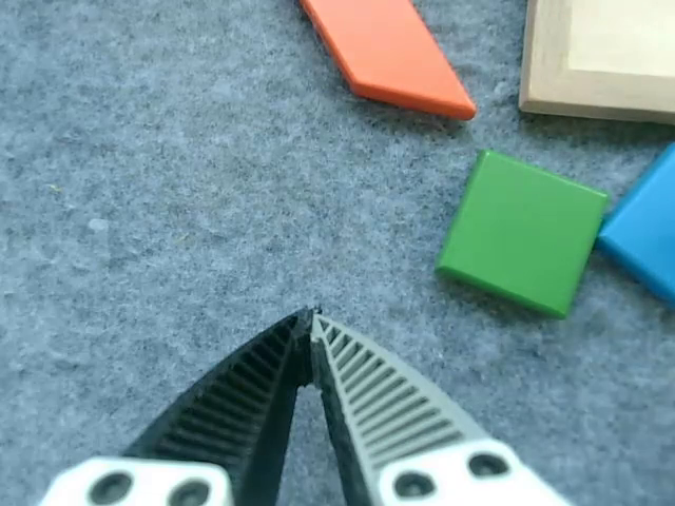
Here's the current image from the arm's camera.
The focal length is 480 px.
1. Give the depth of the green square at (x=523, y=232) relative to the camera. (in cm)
Around 12.4 centimeters
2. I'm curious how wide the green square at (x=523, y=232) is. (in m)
Around 0.035 meters
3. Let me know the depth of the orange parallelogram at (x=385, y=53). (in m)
Around 0.131 meters
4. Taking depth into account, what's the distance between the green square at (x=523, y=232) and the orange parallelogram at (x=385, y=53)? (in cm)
Around 6.1 centimeters
